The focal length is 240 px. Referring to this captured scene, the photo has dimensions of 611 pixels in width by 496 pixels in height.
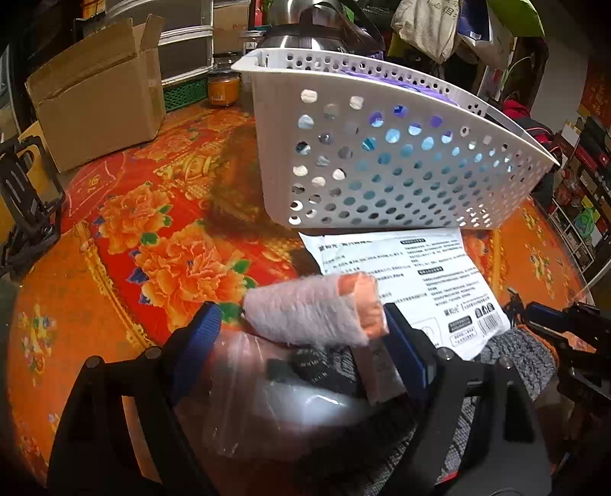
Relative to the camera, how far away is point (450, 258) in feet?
0.506

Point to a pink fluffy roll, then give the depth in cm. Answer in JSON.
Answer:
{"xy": [305, 309], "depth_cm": 9.7}

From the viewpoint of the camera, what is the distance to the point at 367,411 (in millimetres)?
88

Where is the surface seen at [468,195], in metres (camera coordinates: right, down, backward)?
(0.130, -0.036, -0.144)

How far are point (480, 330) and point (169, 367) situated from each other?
17.3 centimetres

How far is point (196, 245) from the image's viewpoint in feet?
0.561

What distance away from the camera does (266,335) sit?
0.373 feet

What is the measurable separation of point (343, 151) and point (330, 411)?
5.17 inches

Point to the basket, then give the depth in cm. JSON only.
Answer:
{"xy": [382, 152], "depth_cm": 11.6}

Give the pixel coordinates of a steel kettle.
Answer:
(316, 23)

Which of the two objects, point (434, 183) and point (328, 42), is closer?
point (434, 183)

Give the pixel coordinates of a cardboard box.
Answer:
(95, 102)

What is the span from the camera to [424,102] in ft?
0.287

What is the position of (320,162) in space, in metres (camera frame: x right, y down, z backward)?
(0.012, -0.044, -0.124)

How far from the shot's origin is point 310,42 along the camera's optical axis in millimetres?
238

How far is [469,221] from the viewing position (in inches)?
7.00

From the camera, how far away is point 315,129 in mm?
106

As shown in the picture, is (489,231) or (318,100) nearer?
(318,100)

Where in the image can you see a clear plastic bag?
(275, 400)

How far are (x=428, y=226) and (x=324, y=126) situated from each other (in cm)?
13.4

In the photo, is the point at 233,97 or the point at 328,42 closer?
the point at 328,42

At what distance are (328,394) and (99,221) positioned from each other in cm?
25.1
